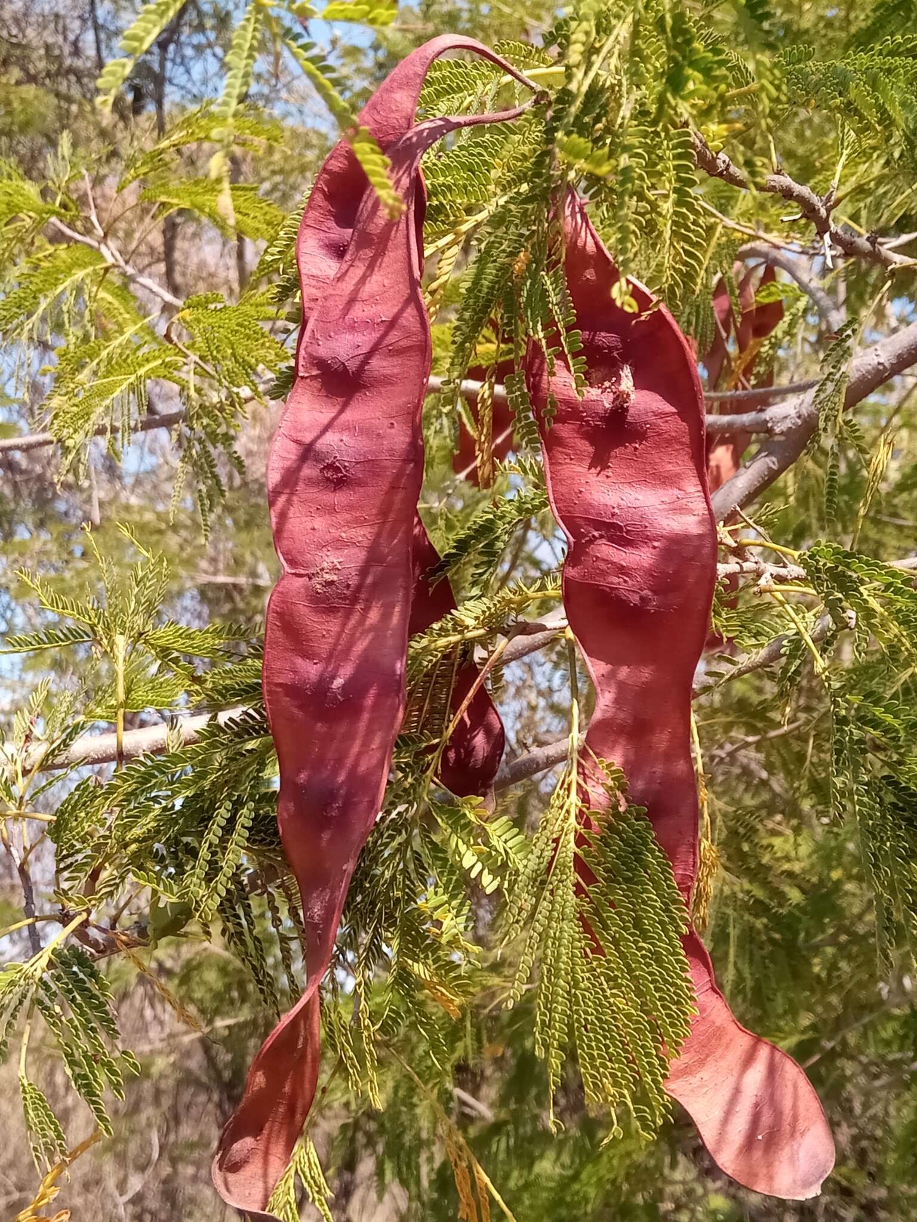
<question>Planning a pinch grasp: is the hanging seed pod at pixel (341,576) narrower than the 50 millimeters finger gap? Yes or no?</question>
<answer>Yes</answer>
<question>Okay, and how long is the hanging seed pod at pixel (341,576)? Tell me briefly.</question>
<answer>Somewhere around 164 millimeters.</answer>
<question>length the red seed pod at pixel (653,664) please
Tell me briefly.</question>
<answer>About 144 millimeters, I think.</answer>
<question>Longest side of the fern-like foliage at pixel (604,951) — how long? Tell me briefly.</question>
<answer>Somewhere around 54 millimeters.</answer>
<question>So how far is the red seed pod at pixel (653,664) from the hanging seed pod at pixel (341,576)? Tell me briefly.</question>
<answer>Roughly 46 millimeters.</answer>
